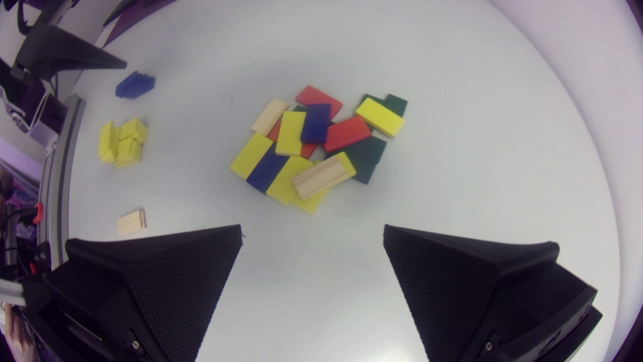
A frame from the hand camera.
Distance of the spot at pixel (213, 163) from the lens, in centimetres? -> 20.7
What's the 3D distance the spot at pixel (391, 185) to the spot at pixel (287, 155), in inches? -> 3.6
